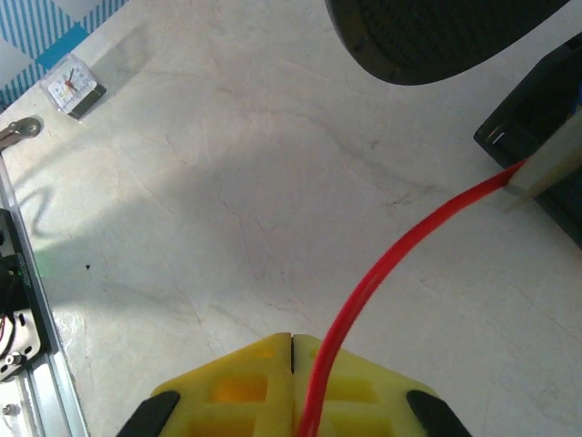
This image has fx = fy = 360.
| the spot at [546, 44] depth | 29 centimetres |
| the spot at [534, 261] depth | 26 centimetres |
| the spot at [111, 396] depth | 34 centimetres |
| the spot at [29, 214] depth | 44 centimetres |
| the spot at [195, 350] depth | 32 centimetres |
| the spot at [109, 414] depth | 33 centimetres |
